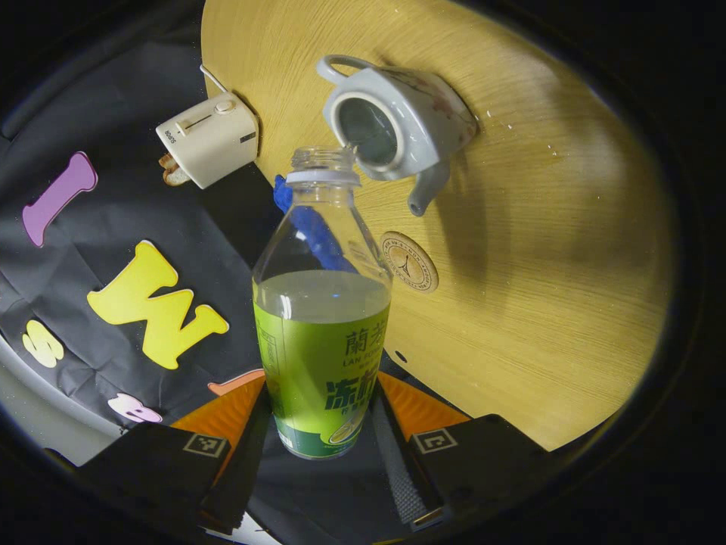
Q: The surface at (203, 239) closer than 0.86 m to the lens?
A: yes
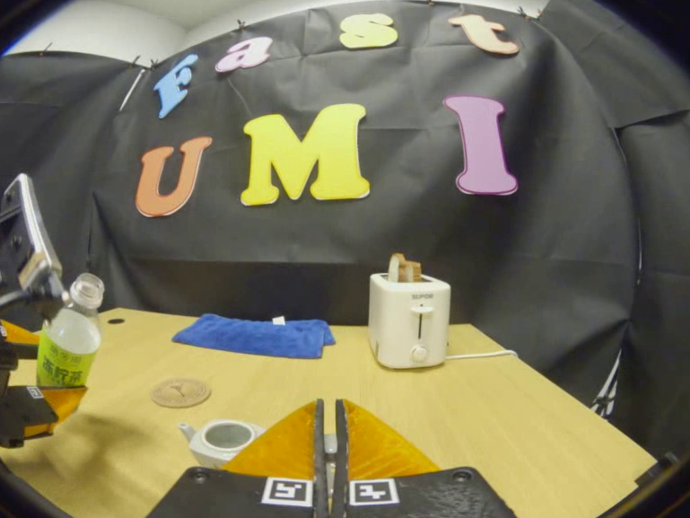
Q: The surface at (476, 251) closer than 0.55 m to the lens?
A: no
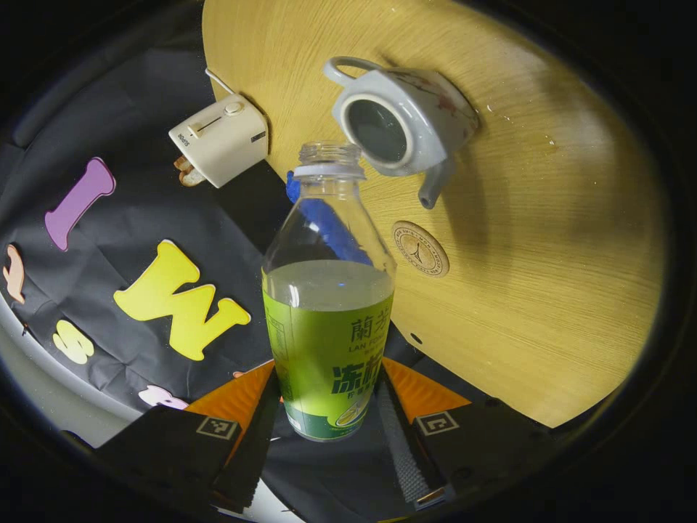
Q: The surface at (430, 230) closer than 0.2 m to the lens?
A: no
